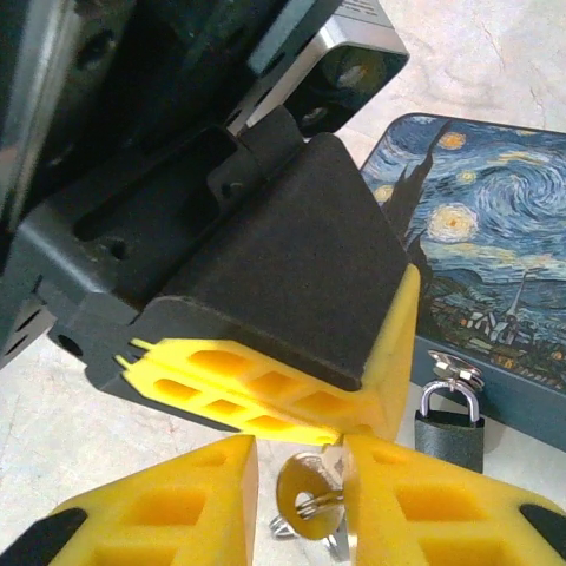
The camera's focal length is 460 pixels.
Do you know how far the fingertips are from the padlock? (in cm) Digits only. 14.6
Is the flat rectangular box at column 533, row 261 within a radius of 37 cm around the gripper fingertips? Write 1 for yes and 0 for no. 1
